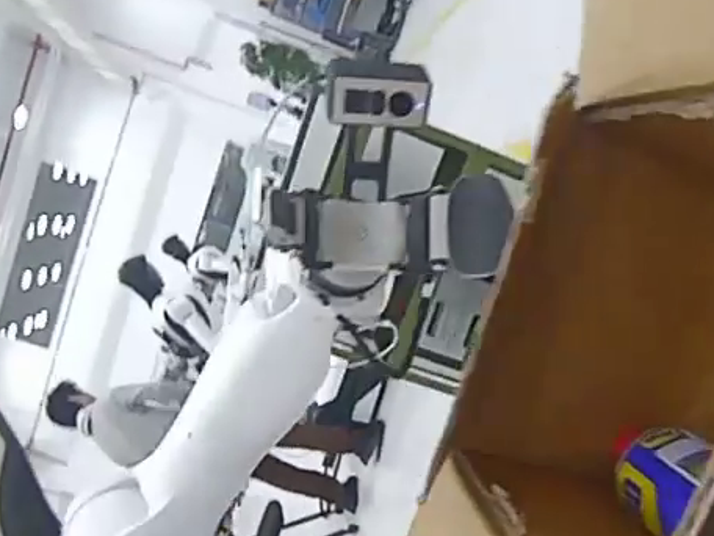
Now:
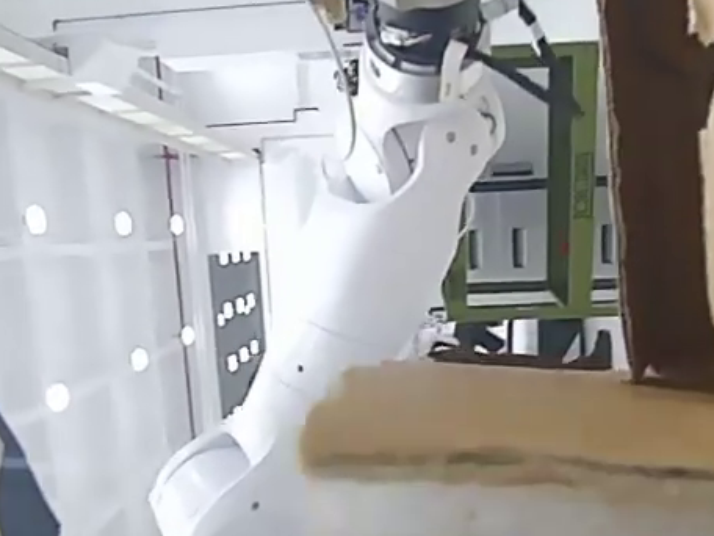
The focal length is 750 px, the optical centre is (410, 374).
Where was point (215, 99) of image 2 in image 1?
[111, 13]
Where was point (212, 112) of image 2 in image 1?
[103, 23]
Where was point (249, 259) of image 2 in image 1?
[85, 184]
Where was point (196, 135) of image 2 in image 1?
[77, 38]
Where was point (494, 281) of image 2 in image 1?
hidden
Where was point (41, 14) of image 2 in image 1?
out of view
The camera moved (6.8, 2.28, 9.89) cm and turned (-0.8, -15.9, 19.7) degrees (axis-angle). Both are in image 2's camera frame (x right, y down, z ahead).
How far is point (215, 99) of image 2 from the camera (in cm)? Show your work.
Same point in image 1: (111, 13)
Lens distortion: too large to triangulate
Estimated depth ≈ 675.4 cm
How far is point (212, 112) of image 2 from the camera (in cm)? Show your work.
Same point in image 1: (103, 23)
Lens distortion: too large to triangulate
Estimated depth ≈ 683.1 cm
